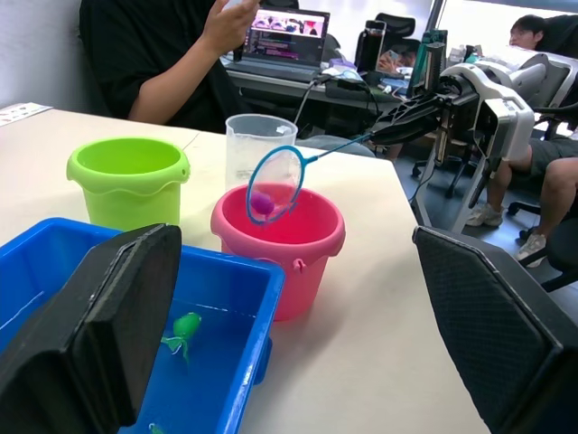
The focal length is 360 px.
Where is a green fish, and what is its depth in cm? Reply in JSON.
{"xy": [185, 325], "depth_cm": 27.0}
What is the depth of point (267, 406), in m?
0.257
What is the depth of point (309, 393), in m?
0.271
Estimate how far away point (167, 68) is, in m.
0.869
